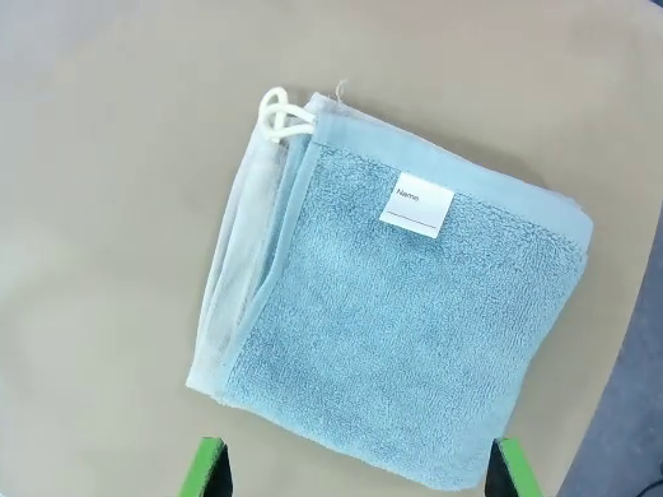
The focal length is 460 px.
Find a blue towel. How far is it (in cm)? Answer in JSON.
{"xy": [398, 307], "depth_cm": 25.5}
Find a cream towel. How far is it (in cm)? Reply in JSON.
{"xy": [227, 293], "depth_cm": 26.3}
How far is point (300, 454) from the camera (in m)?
0.322
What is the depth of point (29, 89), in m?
0.289
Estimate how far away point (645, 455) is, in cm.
119.3
